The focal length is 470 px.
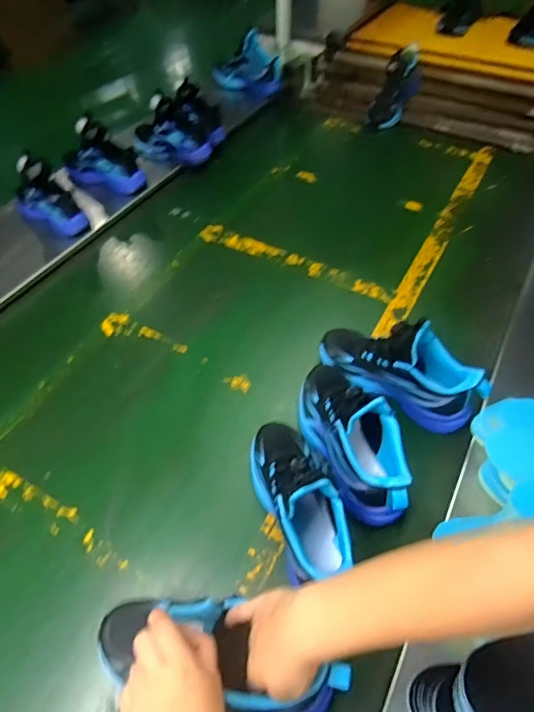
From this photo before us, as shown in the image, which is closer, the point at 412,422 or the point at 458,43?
the point at 412,422

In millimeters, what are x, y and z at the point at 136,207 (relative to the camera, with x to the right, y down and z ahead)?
(-284, -325, 1019)

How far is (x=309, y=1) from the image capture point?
2224 millimetres

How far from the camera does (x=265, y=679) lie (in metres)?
0.368

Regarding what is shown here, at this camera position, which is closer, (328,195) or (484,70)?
(328,195)

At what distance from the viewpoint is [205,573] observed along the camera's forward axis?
552 millimetres

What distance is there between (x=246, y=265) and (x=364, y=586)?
0.672 meters

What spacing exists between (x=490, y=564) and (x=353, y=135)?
1272mm

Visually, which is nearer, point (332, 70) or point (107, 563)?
point (107, 563)

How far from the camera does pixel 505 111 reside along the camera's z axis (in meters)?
1.283

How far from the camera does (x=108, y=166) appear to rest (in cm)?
100.8

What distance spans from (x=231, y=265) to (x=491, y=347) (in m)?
0.479

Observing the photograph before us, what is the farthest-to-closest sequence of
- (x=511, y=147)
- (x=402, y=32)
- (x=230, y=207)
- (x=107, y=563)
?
(x=402, y=32) → (x=511, y=147) → (x=230, y=207) → (x=107, y=563)

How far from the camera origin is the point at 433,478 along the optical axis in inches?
24.01

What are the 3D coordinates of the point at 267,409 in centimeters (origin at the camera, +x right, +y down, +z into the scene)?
(0.1, 7.9, 68.7)

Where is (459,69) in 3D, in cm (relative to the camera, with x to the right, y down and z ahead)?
(61.6, -91.8, 149.7)

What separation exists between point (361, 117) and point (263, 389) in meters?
0.971

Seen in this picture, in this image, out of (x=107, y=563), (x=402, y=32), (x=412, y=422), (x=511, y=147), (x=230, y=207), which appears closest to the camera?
(x=107, y=563)

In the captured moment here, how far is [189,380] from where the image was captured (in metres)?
0.723

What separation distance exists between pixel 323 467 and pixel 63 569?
0.336 metres

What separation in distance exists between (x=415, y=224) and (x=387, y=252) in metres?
0.083

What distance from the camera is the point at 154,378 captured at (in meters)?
0.724

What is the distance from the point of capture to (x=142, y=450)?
0.645m
